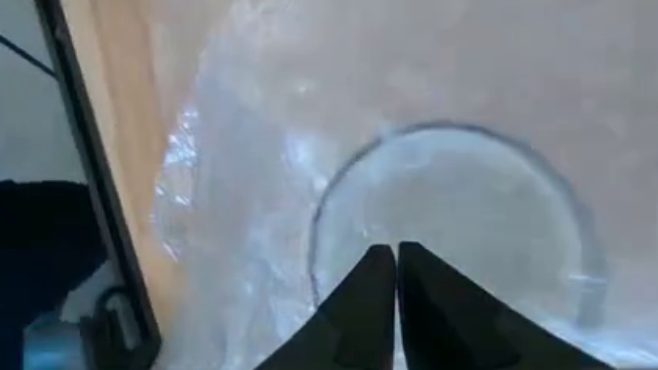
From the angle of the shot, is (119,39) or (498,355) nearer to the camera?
(498,355)

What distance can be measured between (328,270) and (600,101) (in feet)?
0.51

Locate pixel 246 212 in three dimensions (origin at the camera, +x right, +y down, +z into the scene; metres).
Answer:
(-0.045, 0.015, 0.286)

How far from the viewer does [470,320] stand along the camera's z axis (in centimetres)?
7.0

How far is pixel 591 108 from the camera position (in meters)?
0.23

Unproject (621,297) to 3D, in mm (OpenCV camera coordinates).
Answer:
(131, 50, 222)

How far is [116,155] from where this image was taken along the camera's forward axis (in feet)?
1.05

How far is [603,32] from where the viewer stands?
0.767ft

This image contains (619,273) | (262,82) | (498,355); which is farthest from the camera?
(262,82)

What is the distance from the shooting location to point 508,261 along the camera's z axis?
239mm

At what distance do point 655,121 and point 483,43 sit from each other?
87 millimetres

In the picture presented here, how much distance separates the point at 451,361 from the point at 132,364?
25.0cm

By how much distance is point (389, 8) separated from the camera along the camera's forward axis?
269 mm

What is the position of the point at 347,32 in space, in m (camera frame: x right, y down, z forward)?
(0.010, -0.083, 0.276)

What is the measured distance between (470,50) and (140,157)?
0.20 m

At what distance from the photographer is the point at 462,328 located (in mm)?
68

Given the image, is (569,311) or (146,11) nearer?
(569,311)

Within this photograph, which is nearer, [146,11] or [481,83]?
[481,83]

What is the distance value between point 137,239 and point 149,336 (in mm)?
57

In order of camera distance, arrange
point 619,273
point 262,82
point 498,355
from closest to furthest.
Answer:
point 498,355 → point 619,273 → point 262,82

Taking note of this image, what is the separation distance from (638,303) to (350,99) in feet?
0.55

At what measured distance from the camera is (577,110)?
0.770 ft

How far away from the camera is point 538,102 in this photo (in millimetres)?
241
